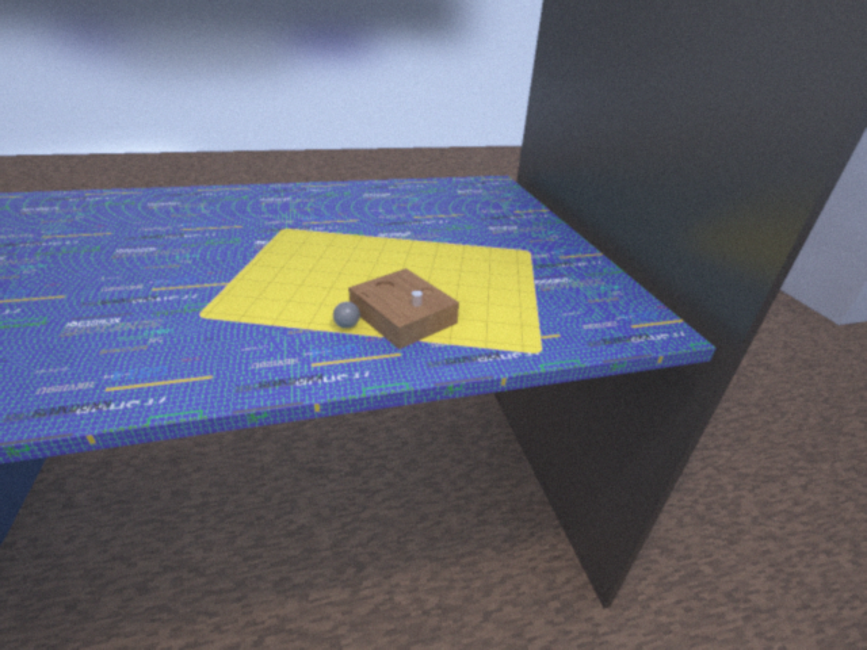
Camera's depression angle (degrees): 35 deg
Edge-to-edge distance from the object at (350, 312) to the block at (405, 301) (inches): 0.4 inches
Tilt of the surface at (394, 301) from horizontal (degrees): 0 deg
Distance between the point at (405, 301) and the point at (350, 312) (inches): 3.5 inches
